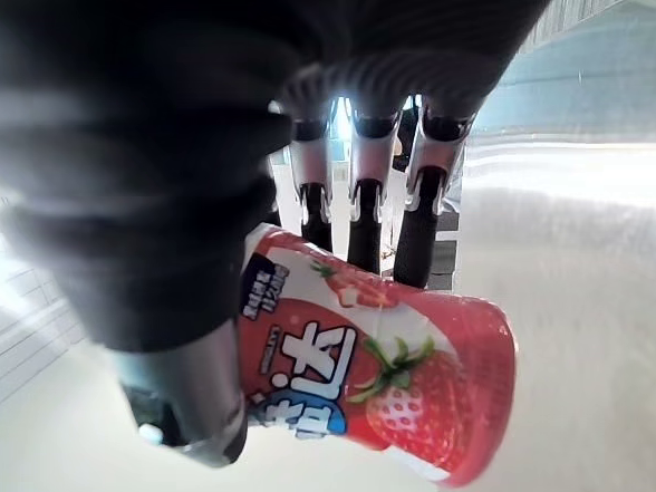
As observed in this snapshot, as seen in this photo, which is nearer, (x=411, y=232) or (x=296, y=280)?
(x=296, y=280)

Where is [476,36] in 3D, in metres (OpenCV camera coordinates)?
(0.030, -0.042, 0.072)

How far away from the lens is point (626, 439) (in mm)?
239

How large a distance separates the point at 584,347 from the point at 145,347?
0.343 meters

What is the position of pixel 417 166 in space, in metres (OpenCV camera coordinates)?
(0.036, -0.032, 0.141)

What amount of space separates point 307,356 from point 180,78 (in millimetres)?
72

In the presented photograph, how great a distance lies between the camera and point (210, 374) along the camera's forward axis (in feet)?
0.230

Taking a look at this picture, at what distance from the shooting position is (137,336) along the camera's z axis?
0.197 ft

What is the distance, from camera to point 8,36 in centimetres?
3.7

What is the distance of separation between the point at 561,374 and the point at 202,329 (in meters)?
0.362

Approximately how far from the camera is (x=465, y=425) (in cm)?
9.2

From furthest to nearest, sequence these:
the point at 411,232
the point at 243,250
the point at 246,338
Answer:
the point at 411,232 → the point at 246,338 → the point at 243,250

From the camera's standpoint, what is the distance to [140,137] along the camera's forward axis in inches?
1.78

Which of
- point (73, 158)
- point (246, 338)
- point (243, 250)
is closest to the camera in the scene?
point (73, 158)

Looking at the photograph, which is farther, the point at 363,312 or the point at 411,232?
the point at 411,232

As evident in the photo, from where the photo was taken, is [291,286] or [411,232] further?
[411,232]

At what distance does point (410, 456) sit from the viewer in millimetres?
95

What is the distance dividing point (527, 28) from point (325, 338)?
84mm

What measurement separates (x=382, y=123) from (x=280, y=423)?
0.107 meters

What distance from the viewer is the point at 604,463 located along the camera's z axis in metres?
0.257

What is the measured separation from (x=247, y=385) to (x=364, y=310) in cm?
3.9

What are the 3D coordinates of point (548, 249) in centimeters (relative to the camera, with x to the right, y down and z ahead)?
(22.0, 0.4, 35.2)

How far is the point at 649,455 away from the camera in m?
0.218
